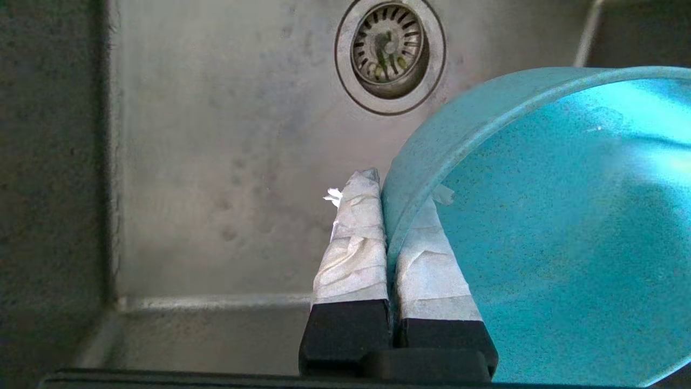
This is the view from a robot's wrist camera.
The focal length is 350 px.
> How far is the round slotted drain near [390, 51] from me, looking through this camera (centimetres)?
34.5cm.
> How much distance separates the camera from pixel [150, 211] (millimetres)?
304mm.
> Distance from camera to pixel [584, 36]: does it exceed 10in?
Yes.
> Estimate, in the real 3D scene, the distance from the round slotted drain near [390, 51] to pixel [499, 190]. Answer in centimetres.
22.6cm.
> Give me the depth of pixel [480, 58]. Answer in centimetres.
37.5cm.
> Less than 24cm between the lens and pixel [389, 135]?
No.
